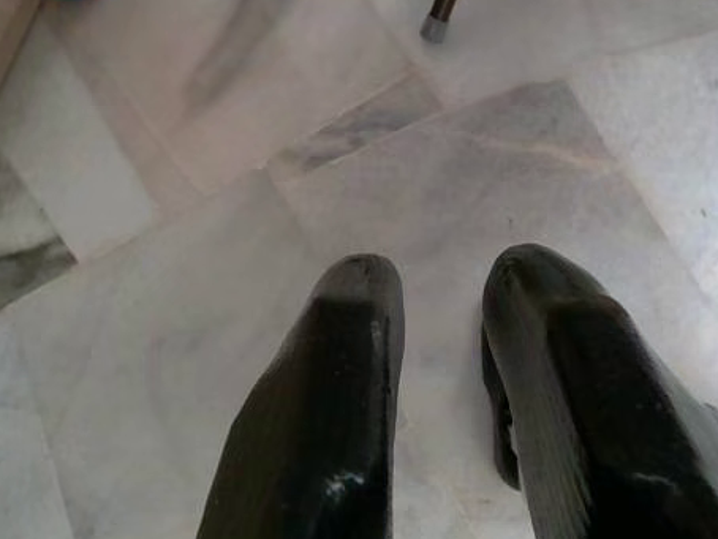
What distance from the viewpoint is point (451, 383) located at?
0.668m

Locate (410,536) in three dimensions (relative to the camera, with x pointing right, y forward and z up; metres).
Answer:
(0.053, 0.667, -0.271)

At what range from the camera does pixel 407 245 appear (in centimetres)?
68.3

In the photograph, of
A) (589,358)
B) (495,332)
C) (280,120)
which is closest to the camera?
(589,358)

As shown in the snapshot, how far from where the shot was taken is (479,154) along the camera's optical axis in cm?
67.4

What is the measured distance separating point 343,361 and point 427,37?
2.214 feet

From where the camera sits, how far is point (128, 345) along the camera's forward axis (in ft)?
2.407

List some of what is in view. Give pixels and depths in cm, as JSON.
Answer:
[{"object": "tiled floor", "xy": [287, 90], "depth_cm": 71.3}]

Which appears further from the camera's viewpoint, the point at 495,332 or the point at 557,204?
the point at 557,204

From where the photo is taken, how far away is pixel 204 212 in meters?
0.724

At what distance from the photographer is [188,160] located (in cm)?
72.9

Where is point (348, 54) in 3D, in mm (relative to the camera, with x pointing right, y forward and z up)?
(-11, 703, 238)

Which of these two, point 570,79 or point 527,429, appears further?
point 570,79

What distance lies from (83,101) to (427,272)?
446 millimetres

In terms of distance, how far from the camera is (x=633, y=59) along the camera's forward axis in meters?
0.654

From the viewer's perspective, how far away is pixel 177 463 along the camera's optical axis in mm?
721

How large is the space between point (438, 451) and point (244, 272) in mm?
280

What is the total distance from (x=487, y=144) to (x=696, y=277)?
25.3cm
